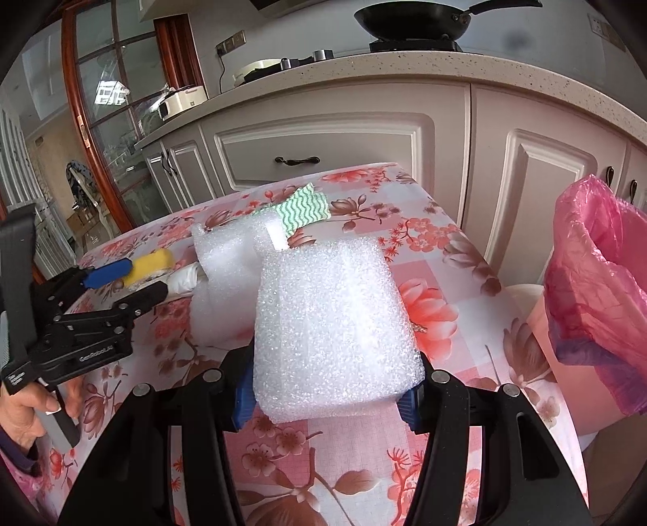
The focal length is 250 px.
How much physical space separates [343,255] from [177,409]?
0.288 ft

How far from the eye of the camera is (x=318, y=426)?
127 mm

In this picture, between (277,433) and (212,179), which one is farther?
(212,179)

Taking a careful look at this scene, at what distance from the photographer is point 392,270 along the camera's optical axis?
0.213 m

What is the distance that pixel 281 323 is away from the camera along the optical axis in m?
0.089

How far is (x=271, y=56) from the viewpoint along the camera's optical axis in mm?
850

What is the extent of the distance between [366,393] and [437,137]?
39.8 cm

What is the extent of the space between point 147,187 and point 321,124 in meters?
1.456

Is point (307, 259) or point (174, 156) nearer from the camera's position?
point (307, 259)

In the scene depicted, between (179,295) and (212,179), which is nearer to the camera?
(179,295)

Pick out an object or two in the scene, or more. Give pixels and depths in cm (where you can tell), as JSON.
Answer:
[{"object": "table", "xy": [436, 251], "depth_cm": 22.1}, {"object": "foam", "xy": [331, 323], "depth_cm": 8.6}, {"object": "pink bag", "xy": [597, 299]}]

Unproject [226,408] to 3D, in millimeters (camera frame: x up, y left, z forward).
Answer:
(-44, 31, 64)

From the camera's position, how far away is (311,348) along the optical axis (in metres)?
0.081

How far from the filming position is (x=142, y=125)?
1.078 metres

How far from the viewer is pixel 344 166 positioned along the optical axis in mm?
476

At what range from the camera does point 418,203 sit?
0.288 meters

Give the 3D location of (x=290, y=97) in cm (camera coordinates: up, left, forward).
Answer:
(34.2, 6.9, 41.5)

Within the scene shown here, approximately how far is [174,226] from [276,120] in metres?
0.315
